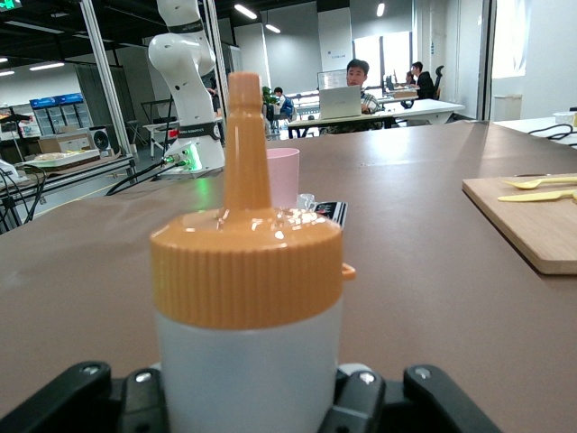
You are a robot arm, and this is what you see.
Operator: Is the spot at 253,345 further back in the scene than the spot at 122,227? Reply YES or NO.
Robot: NO.
Operator: depth from camera for the spot at 190,116
Tell me briefly.
Robot: That's 104.5 cm.
Operator: I want to know how far the bottle seen at 245,298 is from the camera. Tell me briefly.
Robot: The depth is 7.9 cm.
